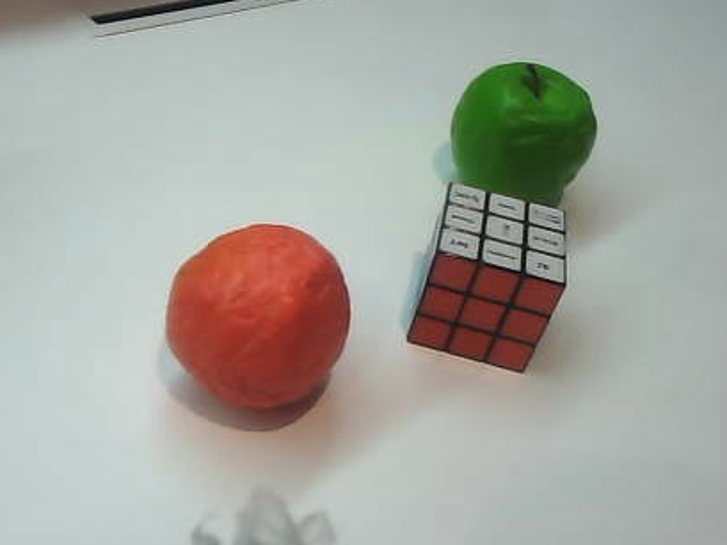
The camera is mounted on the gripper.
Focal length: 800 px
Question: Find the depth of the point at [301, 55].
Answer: Roughly 57.9 cm.

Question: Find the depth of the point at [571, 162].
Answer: Roughly 45.2 cm.

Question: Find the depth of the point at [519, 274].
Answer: Roughly 34.8 cm.

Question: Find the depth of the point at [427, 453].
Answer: Roughly 33.9 cm.

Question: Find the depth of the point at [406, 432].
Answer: Roughly 34.5 cm.

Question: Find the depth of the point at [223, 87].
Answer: Roughly 52.6 cm.

